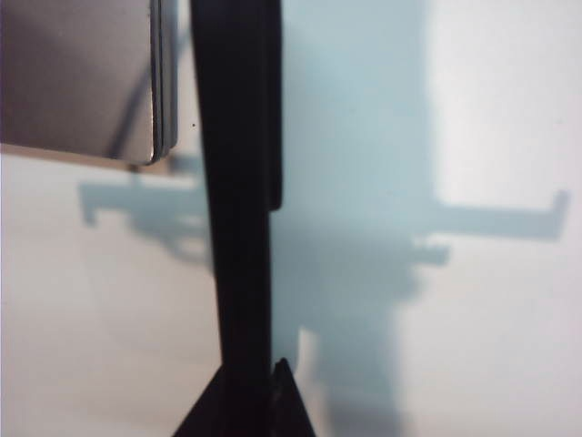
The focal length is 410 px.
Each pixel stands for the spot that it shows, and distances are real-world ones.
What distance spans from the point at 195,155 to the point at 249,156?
0.099 meters

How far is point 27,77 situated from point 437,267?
161 mm

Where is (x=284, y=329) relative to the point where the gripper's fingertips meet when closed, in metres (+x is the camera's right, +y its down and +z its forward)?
(0.004, 0.012, 0.087)

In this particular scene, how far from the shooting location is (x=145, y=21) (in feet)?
0.411

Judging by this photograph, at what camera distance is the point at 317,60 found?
0.142 m

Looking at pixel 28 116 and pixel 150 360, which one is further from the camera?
pixel 150 360

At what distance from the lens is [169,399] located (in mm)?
206

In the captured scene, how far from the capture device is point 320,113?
0.485ft

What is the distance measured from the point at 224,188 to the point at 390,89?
0.312 ft

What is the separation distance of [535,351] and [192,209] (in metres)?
0.153

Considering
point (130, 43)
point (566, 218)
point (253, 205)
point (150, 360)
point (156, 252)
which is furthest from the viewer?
point (150, 360)

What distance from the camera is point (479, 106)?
141mm

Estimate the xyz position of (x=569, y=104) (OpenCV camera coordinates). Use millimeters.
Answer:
(91, -37, 138)

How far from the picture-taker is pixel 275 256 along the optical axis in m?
0.171

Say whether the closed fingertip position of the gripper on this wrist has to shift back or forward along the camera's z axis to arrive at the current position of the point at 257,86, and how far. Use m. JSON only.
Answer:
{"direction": "back", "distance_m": 0.034}

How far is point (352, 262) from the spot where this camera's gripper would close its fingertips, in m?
0.081

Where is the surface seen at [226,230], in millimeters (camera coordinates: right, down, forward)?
(-12, 2, 71)

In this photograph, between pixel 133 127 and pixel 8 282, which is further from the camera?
pixel 8 282

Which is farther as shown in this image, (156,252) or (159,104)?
(156,252)

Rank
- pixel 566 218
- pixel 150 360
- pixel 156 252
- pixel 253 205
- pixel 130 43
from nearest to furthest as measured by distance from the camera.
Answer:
pixel 253 205
pixel 130 43
pixel 566 218
pixel 156 252
pixel 150 360

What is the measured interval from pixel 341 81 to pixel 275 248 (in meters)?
0.069

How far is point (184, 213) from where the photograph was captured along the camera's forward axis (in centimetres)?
16.8

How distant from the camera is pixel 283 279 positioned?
174 millimetres

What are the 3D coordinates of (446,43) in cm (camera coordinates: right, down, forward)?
(4.9, -5.7, 13.5)

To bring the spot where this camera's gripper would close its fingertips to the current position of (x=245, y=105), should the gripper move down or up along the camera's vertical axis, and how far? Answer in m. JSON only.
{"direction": "up", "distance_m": 0.054}

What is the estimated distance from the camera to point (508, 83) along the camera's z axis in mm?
138
